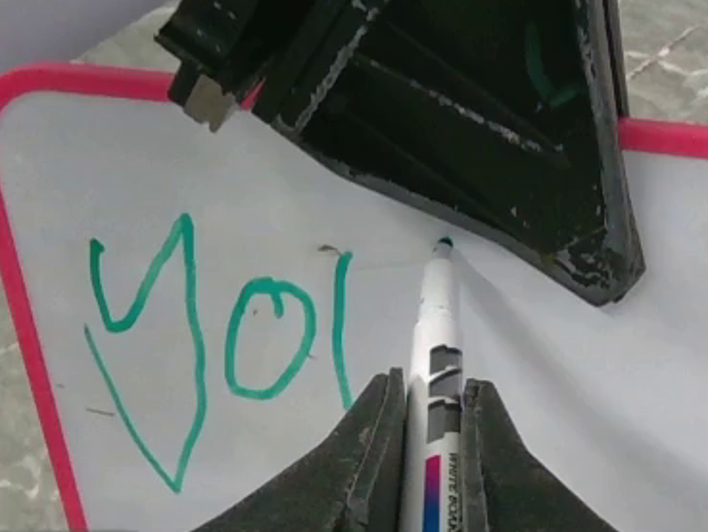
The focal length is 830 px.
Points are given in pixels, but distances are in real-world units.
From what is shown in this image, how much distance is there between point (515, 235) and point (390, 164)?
31mm

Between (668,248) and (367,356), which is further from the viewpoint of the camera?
(367,356)

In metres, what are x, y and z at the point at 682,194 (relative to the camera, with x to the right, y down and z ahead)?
(0.070, -0.015, 0.170)

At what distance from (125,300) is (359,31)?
0.376 ft

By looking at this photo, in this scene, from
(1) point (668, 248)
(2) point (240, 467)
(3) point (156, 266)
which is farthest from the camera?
(2) point (240, 467)

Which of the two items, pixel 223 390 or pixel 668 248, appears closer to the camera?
pixel 668 248

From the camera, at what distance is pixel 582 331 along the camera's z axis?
19.1 centimetres

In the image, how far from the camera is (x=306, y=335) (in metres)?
0.214

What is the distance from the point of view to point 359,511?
0.088 meters

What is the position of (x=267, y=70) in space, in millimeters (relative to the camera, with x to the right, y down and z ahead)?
(-15, -34, 150)

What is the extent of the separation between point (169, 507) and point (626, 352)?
145 millimetres

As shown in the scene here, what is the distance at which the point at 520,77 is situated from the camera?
0.152m

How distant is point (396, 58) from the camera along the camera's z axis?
154 mm

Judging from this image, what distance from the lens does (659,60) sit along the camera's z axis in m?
0.499

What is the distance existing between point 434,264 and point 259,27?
0.224 ft

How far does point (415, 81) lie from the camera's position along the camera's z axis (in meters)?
0.156

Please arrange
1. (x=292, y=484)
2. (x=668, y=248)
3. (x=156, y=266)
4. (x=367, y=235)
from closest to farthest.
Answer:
1. (x=292, y=484)
2. (x=668, y=248)
3. (x=367, y=235)
4. (x=156, y=266)

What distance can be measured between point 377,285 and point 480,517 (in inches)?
4.75

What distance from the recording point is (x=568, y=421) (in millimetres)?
203

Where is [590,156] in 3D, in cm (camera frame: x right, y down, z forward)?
(4.6, -2.1, 15.9)

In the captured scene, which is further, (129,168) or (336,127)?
(129,168)

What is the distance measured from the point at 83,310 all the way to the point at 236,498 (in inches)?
2.67

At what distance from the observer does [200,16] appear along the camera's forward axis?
13.8cm
